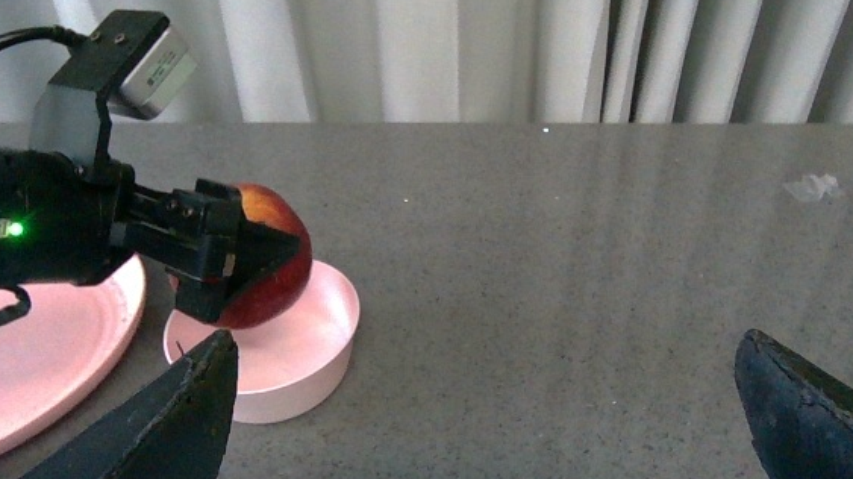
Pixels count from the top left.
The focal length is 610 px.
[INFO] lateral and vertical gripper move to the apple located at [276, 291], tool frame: 10.0 cm to the left / 14.1 cm down
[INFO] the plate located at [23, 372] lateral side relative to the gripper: Left
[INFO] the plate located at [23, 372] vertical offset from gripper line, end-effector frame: 22.0 cm down
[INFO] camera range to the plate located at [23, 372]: 39.5 cm
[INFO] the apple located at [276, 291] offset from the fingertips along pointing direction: 19.8 cm
